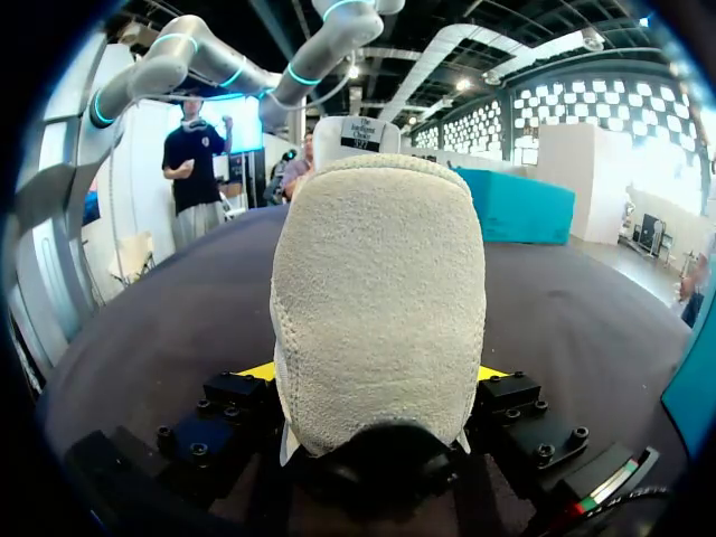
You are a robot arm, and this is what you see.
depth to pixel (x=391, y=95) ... 5.38 meters.
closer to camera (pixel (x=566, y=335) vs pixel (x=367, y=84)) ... Pixel (x=566, y=335).
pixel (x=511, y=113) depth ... 4.19 meters.
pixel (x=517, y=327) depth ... 0.18 meters.
